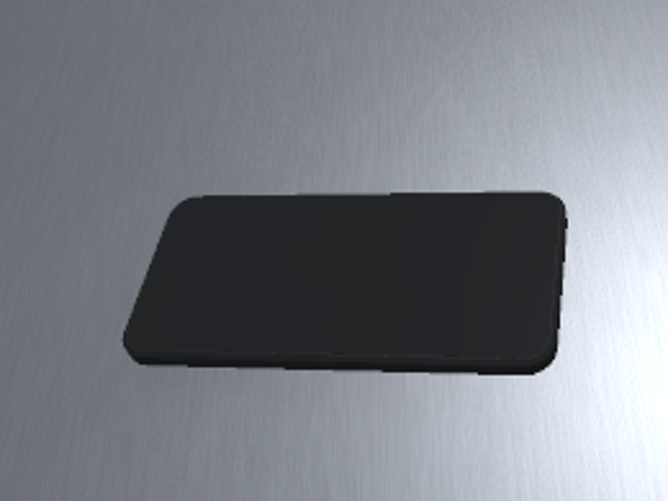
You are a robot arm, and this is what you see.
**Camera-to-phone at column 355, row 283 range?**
36.8 centimeters

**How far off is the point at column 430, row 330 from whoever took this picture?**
34.9 centimeters

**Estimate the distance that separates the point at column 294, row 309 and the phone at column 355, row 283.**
2.2 centimeters

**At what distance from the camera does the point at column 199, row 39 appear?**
48.6 centimeters

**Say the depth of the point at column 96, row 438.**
36.6 centimeters

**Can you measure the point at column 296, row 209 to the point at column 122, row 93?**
12.1 centimeters

